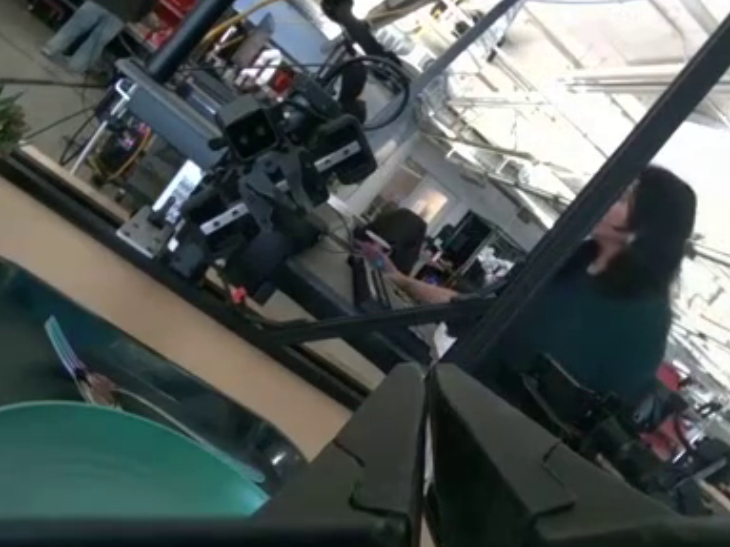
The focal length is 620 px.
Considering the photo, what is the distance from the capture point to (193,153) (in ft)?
3.67

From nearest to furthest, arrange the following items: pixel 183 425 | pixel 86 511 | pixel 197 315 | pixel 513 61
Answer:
pixel 86 511 → pixel 183 425 → pixel 197 315 → pixel 513 61

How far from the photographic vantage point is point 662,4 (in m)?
3.68

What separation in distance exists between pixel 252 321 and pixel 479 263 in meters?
4.07

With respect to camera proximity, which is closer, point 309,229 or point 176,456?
point 176,456

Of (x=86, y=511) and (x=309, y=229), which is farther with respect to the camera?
(x=309, y=229)

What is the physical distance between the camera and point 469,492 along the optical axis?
77 mm

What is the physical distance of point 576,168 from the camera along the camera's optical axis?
4813 millimetres

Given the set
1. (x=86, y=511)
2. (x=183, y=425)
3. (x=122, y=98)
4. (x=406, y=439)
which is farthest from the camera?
(x=122, y=98)

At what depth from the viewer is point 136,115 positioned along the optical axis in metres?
1.16

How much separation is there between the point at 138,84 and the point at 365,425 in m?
1.19

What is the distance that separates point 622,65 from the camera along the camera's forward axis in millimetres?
4423

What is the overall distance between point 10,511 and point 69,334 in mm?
259

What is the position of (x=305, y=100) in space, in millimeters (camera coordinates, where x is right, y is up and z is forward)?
(-62, 184, 657)

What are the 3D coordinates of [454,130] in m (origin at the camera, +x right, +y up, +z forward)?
(0.740, 1.178, 5.100)

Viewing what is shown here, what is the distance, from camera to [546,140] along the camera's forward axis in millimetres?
4905

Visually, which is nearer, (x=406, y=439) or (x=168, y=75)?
(x=406, y=439)

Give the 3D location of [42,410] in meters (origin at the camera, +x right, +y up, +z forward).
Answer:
(-0.181, -0.077, 0.345)

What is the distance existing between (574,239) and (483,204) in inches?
169.56

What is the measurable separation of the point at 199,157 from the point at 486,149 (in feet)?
13.86

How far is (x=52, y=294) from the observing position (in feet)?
1.76

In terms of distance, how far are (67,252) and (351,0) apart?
2.618ft

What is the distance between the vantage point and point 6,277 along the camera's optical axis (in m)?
0.52
